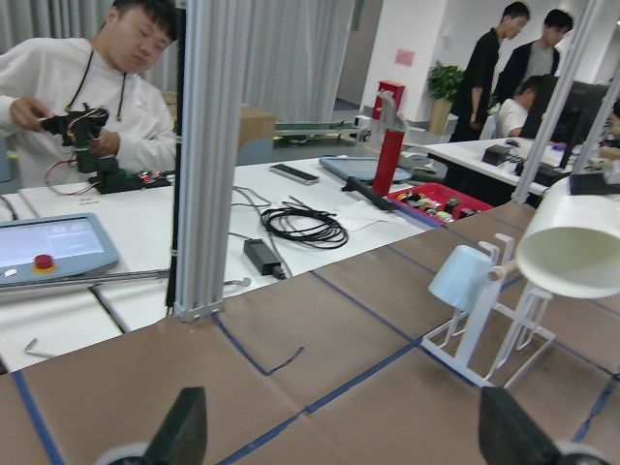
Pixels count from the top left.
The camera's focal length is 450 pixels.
Let me know the depth of point (524, 408). (Unit: meters)
About 0.619 metres
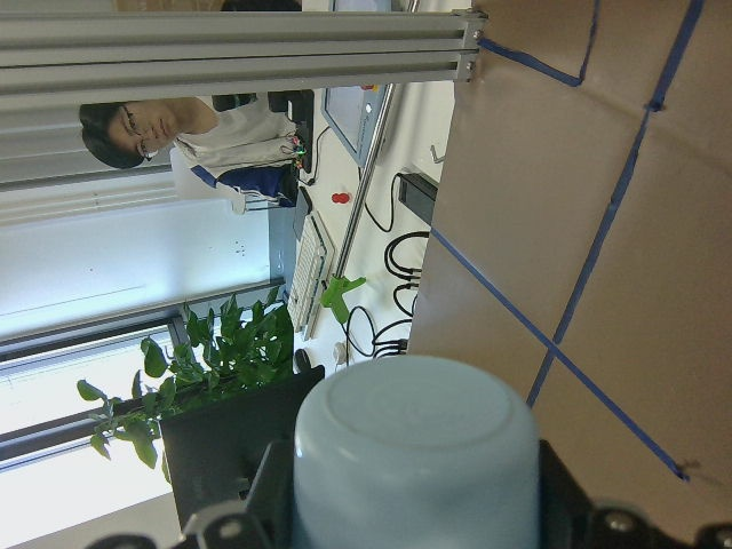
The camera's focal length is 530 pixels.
Let me know the depth of point (386, 506). (Unit: meters)
About 0.104 metres
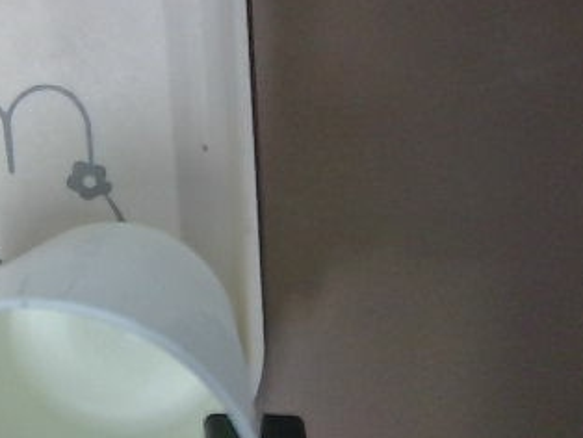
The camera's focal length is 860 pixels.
Let me know the depth of point (572, 128). (Unit: meters)
About 0.218 metres
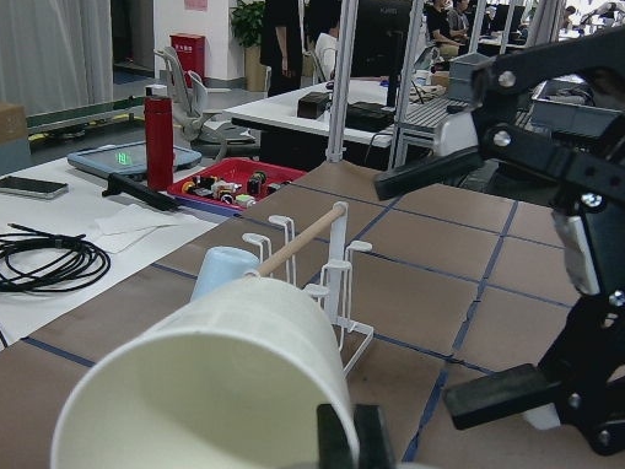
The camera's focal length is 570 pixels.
Let me know the depth of point (429, 232). (Unit: meters)
About 1.109 metres
